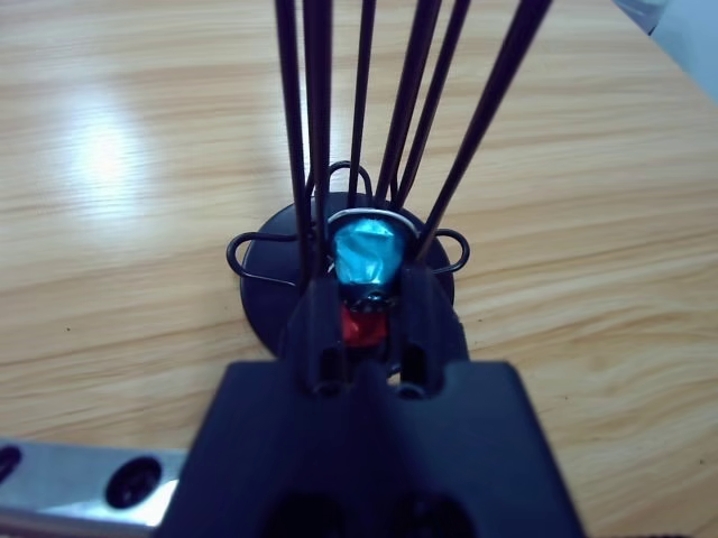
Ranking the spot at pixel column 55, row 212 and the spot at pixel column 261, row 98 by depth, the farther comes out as the spot at pixel column 261, row 98.
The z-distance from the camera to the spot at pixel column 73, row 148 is 7.7 inches.
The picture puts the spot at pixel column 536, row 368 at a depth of 6.6 inches.
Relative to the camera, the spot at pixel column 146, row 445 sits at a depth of 5.2 inches.
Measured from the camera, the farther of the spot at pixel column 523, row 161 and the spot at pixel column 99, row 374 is the spot at pixel column 523, row 161.
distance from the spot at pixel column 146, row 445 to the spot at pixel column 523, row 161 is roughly 10.7 inches
